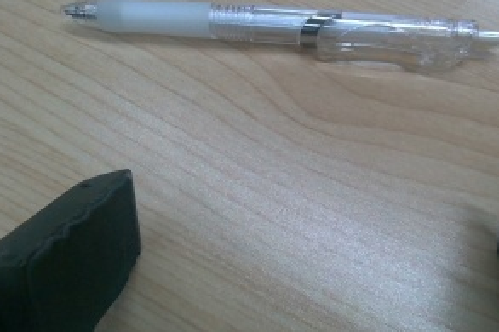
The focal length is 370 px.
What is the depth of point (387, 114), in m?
0.116
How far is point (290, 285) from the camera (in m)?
0.094
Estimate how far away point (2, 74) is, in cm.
12.4
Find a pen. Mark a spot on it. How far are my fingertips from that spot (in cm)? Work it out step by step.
Where the fingertips would meet: at (314, 182), depth ≈ 11.2 cm
Pen: at (424, 45), depth ≈ 12.0 cm
Forward = object depth − fingertip depth = 12.0 − 11.2 = 0.8 cm
Right of the fingertips ≈ 3.6 cm
Down from the fingertips ≈ -4.4 cm
Total distance = √(forward² + right² + down²) = √(0.8² + 3.6² + (-4.4)²) = 5.7 cm
